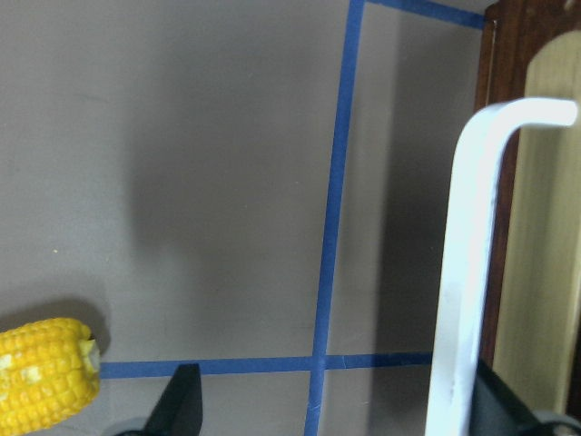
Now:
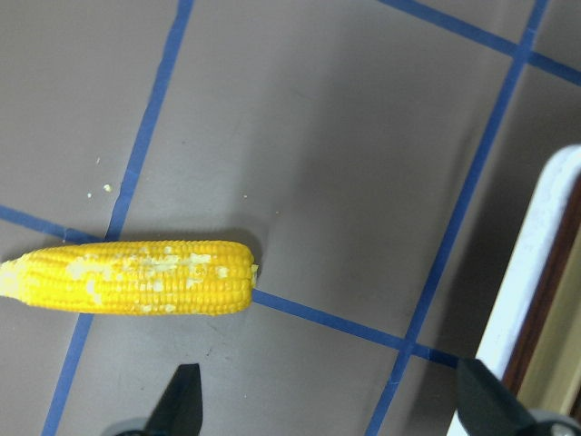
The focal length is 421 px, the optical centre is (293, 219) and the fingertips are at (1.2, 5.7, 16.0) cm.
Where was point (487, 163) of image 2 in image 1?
[350, 130]
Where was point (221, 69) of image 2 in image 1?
out of view
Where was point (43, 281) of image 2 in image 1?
out of view
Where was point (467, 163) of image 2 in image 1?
[327, 136]
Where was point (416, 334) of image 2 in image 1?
[324, 346]
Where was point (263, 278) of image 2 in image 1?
[116, 346]
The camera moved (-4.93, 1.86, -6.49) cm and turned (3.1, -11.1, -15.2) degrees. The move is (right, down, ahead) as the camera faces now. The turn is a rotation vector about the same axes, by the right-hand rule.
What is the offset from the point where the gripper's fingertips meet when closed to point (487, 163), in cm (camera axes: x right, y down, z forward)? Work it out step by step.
In image 1: (350, 130)
Lens distortion: small
Without the rotation = (350, 130) rotated by (-3.1, 11.1, 15.2) degrees = (454, 179)
Shift in x = 454 - 487 = -33 px
Pixels from centre = 454 - 293 = 161 px
Depth = (focal length × move right - pixels from centre × move ahead) / shift = (421 × (-4.93) - 161 × (-6.49)) / (-33) = (-2075.53 - (-1044.89)) / (-33) = -1030.64 / (-33) = 31.2 cm
Right of the camera = (x - centre x) × depth / focal length = (487 - 293) × 31.2 / 421 = 14.4 cm
Down from the camera = (y - centre y) × depth / focal length = (163 - 219) × 31.2 / 421 = -4.2 cm
From the fingertips = (right, down, depth) - fingertips = (14.4, -4.2, 31.2) - (1.2, 5.7, 16.0) = (13.2, -9.9, 15.2) cm
Would closing now pinch that exact spot? no
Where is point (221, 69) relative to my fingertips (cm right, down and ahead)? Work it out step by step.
In image 1: out of view, so can't triangulate
Depth ≈ 30.0 cm
Right of the camera = (x - centre x) × depth / focal length = (221 - 293) × 30.0 / 421 = -5.1 cm
Down from the camera = (y - centre y) × depth / focal length = (69 - 219) × 30.0 / 421 = -10.7 cm
From the fingertips = (right, down, depth) - fingertips = (-5.1, -10.7, 30.0) - (1.2, 5.7, 16.0) = (-6.3, -16.4, 14.0) cm
Would closing now pinch that exact spot? no
